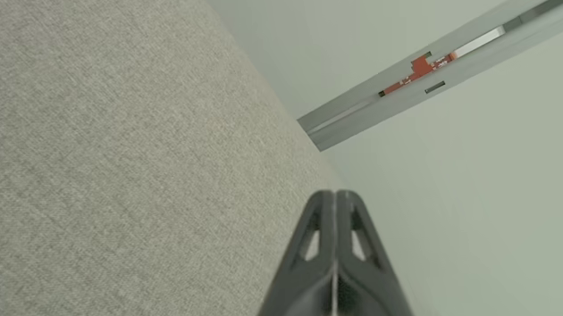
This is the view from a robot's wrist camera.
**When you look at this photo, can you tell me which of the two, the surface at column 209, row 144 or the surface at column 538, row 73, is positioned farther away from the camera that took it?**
the surface at column 538, row 73

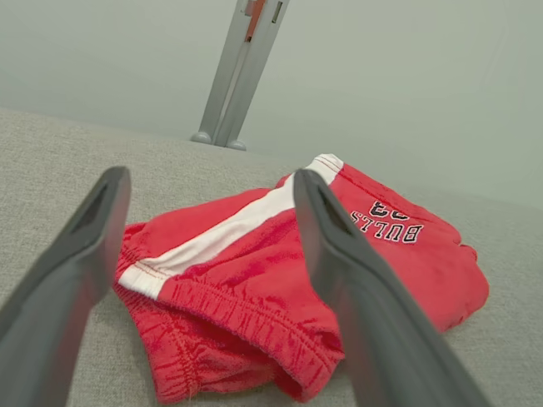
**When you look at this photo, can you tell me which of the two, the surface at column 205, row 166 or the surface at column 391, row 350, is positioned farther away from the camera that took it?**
the surface at column 205, row 166

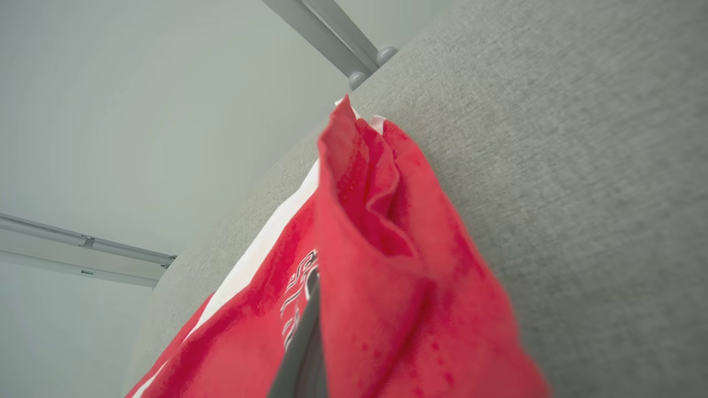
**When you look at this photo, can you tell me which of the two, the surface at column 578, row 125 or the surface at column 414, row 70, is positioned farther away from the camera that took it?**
the surface at column 414, row 70

